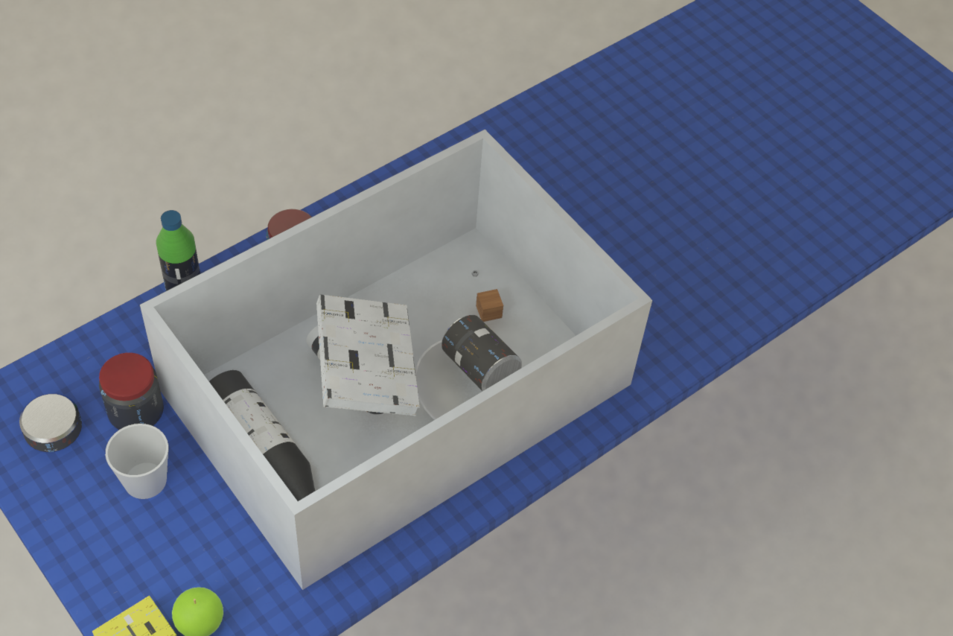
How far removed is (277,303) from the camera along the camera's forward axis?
84.77 inches

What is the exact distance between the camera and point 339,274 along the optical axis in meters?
2.20

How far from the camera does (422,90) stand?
11.154 ft

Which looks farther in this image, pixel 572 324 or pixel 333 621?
pixel 572 324

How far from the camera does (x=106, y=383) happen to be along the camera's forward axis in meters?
2.03

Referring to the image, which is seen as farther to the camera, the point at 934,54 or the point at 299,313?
the point at 934,54

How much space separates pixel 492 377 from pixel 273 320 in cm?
36.5

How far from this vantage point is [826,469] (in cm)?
283.7

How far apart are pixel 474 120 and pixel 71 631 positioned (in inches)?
46.16

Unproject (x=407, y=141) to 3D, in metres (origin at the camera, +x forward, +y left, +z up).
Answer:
(3.299, 0.161, 0.411)

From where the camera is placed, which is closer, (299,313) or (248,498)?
(248,498)

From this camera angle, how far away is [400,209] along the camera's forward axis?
218.4 centimetres

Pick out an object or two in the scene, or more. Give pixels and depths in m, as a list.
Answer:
- can [479,351]: 2.071 m
- book [366,356]: 1.978 m

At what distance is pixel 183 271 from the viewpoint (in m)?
2.17

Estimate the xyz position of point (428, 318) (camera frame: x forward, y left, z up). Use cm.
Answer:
(224.9, 7.6, -0.1)

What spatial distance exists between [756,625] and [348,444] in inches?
37.92

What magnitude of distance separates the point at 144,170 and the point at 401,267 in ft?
3.70

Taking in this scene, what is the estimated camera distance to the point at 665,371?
7.272 feet
